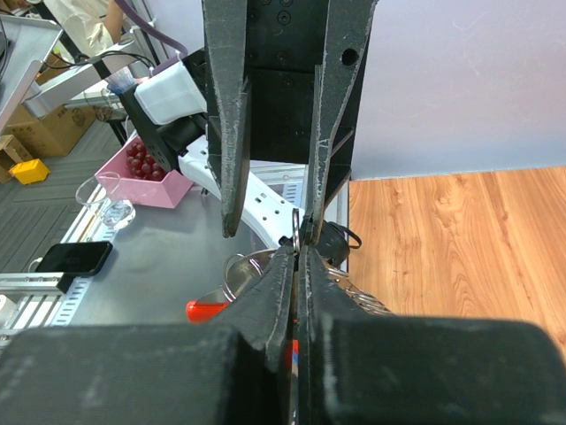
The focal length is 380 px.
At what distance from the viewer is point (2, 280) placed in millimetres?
729

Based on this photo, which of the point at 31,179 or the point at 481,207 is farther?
the point at 31,179

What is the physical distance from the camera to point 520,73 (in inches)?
23.58

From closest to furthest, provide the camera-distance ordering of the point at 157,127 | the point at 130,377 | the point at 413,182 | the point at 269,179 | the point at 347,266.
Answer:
the point at 130,377 < the point at 157,127 < the point at 347,266 < the point at 413,182 < the point at 269,179

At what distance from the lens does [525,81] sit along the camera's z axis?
1.990 feet

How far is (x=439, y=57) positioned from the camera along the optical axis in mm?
602

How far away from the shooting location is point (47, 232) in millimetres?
2117

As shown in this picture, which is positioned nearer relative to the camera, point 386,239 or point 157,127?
point 157,127

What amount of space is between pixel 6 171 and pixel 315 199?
310.1cm

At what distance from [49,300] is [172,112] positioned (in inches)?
18.48

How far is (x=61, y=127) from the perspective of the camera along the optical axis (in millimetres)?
2657

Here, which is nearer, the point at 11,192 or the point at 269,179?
the point at 269,179

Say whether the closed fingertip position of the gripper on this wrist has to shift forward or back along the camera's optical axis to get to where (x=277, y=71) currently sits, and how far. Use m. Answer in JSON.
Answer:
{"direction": "forward", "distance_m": 0.035}

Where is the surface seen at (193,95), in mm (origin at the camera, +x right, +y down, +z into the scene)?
(-90, -119, 386)

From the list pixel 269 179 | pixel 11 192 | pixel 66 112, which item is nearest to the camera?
pixel 269 179

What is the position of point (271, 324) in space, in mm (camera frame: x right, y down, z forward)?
(-2, 22, 76)

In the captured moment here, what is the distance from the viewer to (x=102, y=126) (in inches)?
112.25

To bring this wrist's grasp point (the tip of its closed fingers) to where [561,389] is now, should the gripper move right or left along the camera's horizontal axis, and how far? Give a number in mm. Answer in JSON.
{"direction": "right", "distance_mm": 23}

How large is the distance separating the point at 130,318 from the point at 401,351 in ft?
2.204

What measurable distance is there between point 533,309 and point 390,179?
0.326 meters

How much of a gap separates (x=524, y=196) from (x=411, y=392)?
72.2 cm

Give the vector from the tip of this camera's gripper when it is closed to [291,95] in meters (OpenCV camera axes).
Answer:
(0.005, -0.076, 0.041)

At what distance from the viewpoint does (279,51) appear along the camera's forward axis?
0.589 ft

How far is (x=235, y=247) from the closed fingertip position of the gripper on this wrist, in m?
0.545

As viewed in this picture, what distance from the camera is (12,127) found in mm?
2554

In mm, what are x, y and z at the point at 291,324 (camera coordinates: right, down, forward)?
(2, 26, 88)

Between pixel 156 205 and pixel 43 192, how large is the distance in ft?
6.685
